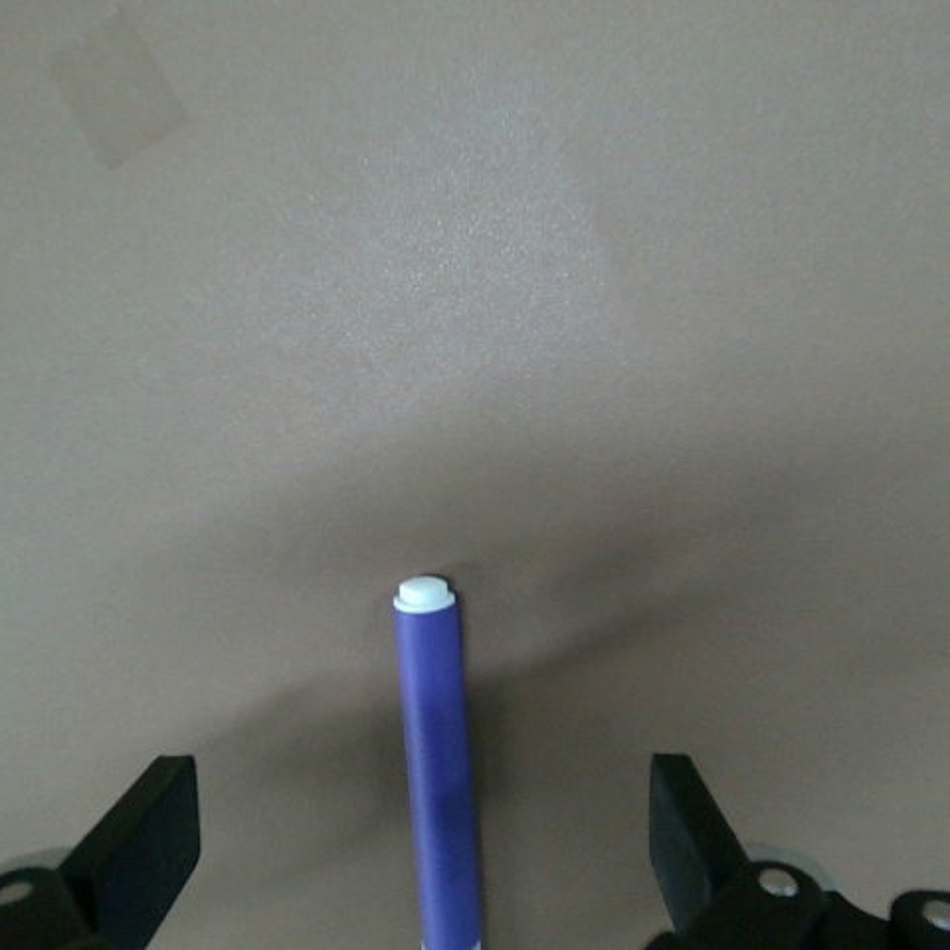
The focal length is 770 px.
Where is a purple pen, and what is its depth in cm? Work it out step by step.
Pixel: (424, 612)
Endpoints: (408, 766), (467, 761)
Span in the image = sqrt((467 - 408)^2 + (766 - 761)^2) = 59 px
Real span ≈ 1.5 cm
Distance from the camera = focal length * real span / span in the image = 770 * 1.5 / 59 = 19.6 cm
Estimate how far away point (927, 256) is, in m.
0.179
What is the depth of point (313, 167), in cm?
18.0
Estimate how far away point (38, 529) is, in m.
0.192
